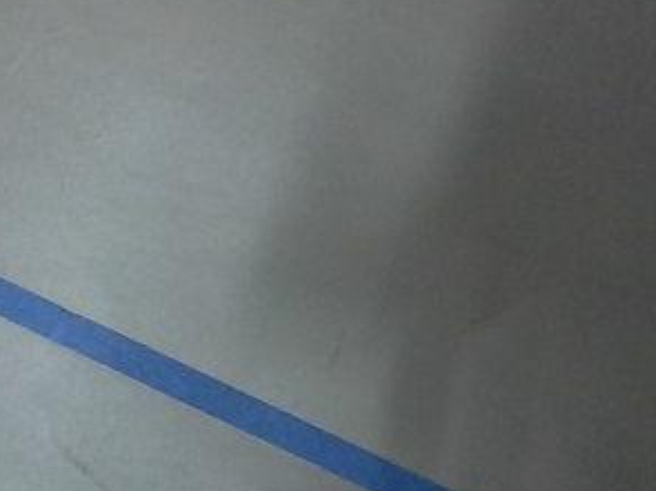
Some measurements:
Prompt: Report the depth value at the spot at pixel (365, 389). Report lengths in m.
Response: 0.281 m

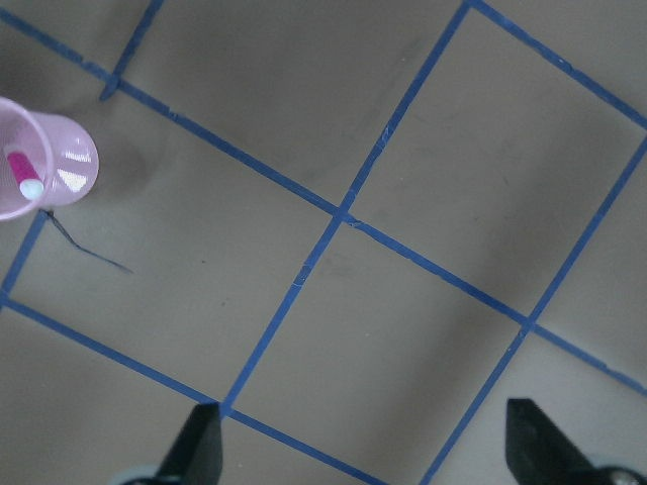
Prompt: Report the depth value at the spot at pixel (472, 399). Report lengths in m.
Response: 0.521 m

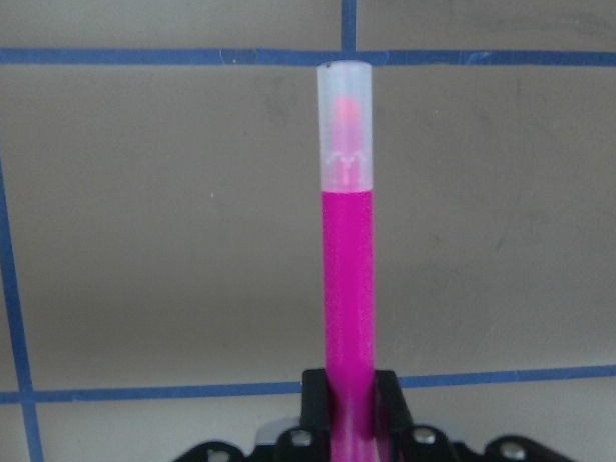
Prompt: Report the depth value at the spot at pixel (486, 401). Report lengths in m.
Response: 0.374 m

